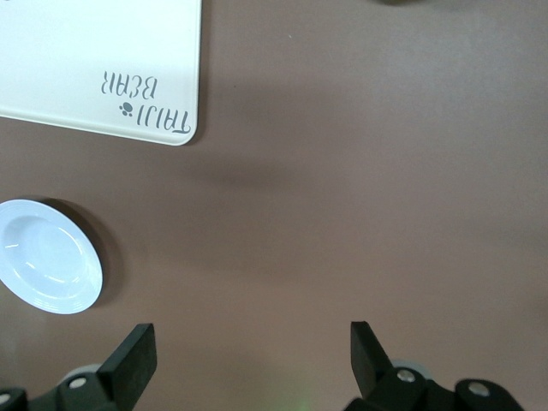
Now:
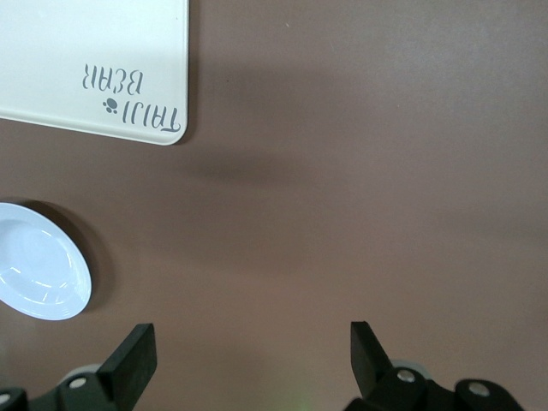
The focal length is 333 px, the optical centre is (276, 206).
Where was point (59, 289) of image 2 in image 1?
[71, 284]
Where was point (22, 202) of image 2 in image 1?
[41, 199]
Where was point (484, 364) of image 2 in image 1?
[477, 358]
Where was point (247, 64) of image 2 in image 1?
[252, 71]
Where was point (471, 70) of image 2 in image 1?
[457, 77]
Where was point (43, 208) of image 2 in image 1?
[59, 205]
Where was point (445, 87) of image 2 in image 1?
[434, 93]
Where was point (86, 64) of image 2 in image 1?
[106, 71]
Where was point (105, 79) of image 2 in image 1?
[122, 84]
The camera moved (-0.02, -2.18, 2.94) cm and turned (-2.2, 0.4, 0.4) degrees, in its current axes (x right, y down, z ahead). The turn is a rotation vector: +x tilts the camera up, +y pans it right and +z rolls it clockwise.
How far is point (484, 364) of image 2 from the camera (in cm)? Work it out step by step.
In image 1: (477, 358)
Lens distortion: small
Corrected for the turn = (477, 358) rotated by (2.2, -0.4, -0.4) degrees = (472, 341)
Parallax in y = 341 - 364 = -23 px
Pixels from centre = 341 - 206 = 135 px
Depth = (focal length * move down - pixels from centre * move ahead) / parallax = (333 * (-2.18) - 135 * 2.94) / (-23) = (-725.94 - 396.9) / (-23) = -1122.84 / (-23) = 48.8 cm
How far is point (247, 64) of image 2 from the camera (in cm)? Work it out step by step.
In image 1: (252, 71)
Lens distortion: small
Corrected for the turn = (252, 71) rotated by (2.2, -0.4, -0.4) degrees = (248, 56)
Parallax in y = 56 - 64 = -8 px, too small to triangulate
Depth: about 38.1 cm
